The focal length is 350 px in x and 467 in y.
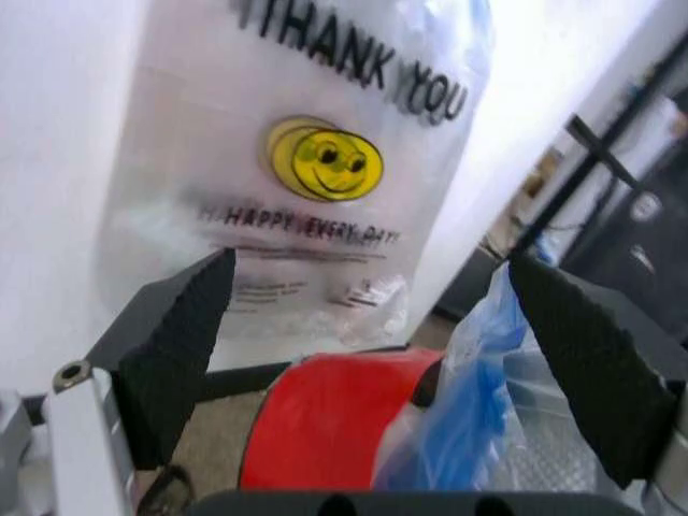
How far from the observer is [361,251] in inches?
16.97

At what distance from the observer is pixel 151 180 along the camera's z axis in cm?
27.2

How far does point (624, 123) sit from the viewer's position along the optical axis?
1189mm

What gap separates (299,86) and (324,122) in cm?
3.8

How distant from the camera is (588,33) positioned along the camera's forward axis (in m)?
0.51

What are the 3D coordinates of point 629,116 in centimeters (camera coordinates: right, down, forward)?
(98.4, -36.5, 118.0)

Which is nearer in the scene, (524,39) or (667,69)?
(524,39)

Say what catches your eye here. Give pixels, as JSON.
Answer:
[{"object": "tilted trash bin", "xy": [328, 431]}]

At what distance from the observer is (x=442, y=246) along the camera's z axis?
65.6cm

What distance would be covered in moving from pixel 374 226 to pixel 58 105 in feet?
0.99

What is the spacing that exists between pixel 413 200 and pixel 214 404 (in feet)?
1.28

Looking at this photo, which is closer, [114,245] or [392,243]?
[114,245]

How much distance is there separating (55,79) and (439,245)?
56.3cm

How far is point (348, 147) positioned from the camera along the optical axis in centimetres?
35.0

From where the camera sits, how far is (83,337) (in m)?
0.36

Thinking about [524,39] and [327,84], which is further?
[524,39]

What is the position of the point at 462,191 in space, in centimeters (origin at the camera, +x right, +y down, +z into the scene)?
(20.2, -8.4, 58.1)

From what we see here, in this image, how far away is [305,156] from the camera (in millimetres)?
336
